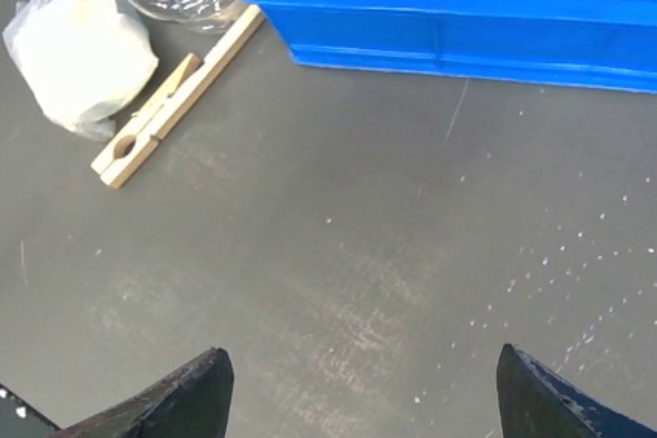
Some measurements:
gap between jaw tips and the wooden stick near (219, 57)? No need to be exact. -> 26 centimetres
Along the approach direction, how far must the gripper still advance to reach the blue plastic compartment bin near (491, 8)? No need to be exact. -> 17 centimetres
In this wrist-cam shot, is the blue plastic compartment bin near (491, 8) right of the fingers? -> Yes
